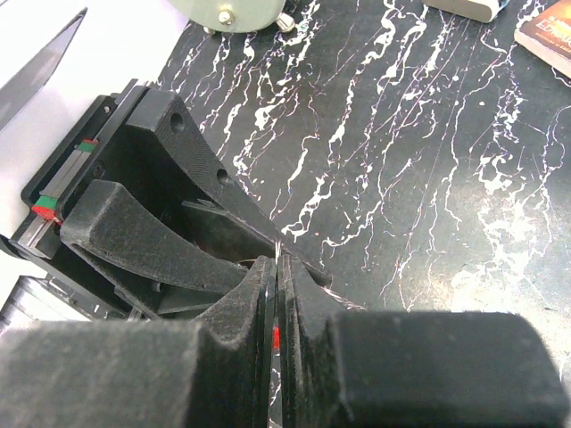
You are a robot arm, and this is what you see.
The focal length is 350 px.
When the point at [86, 340] and the point at [246, 215] are compared by camera distance, the farther is the point at [246, 215].
The distance between the lens and the point at [470, 302] is 0.337 meters.
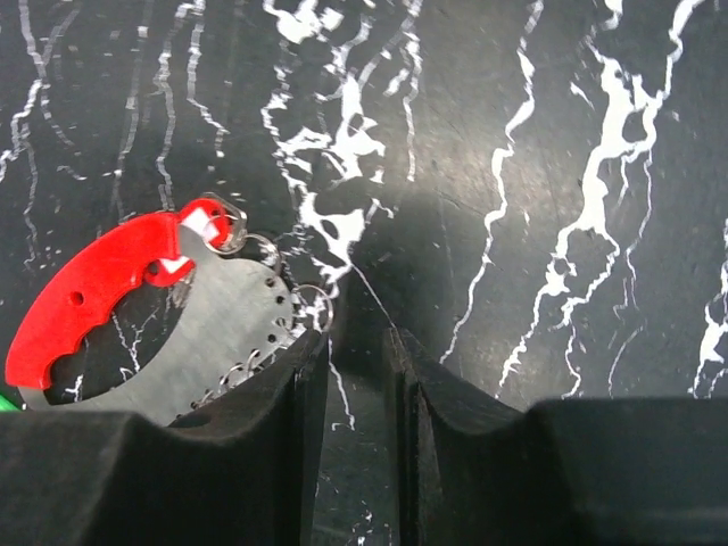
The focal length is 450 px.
When the point at [108, 397] and the point at [530, 32] are compared by camera distance, the farther is the point at [108, 397].
The distance between the lens and the point at [114, 360] is 0.208 meters.
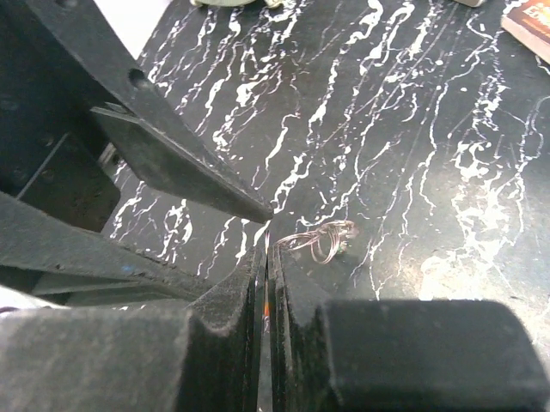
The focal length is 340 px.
When the point at [242, 93] and the point at [17, 113] are compared by camera distance, the farther is the point at [242, 93].
The distance between the lens and the point at [187, 168] is 0.141 meters.
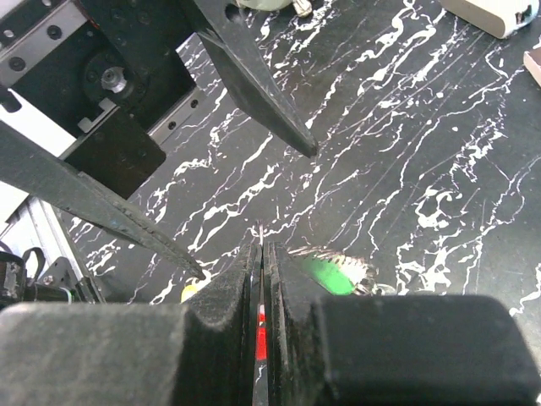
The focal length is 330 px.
When the point at [102, 282] and the point at [468, 177] are compared by camera distance, the farther is the point at [102, 282].
The distance between the lens and the point at [259, 374] is 0.308 meters.
